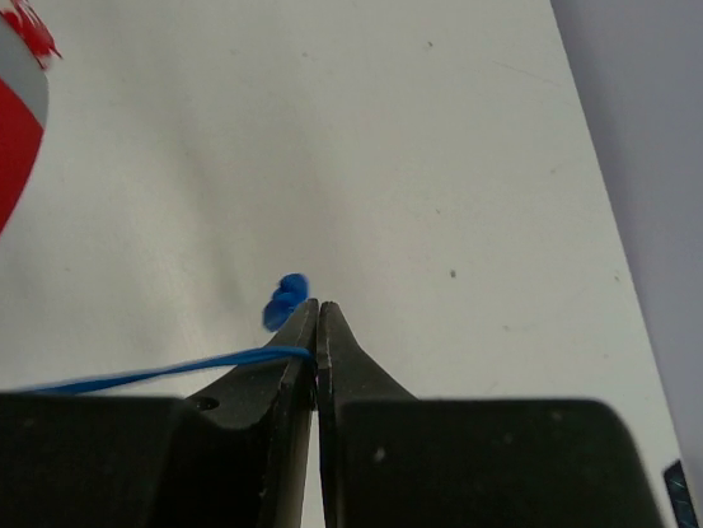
<question>Report the depth value at the spot at (60, 146).</question>
<answer>31.8cm</answer>
<question>Taking the spot at (27, 339) as the reference, how far behind it is the spot at (640, 220) in depth?</question>
<answer>20.9cm</answer>
<question>For my depth test, please say which of the spot at (92, 124) and the spot at (646, 87) is the farther object.</question>
<answer>the spot at (646, 87)</answer>
<question>how far between the spot at (640, 220) and the spot at (656, 181)</question>
<answer>4.4cm</answer>
<question>Could you estimate how far the spot at (656, 181) is from the camera?</question>
<answer>48.5cm</answer>
<question>Give the depth of the spot at (520, 341) relative to the camera.</question>
<answer>46.2cm</answer>
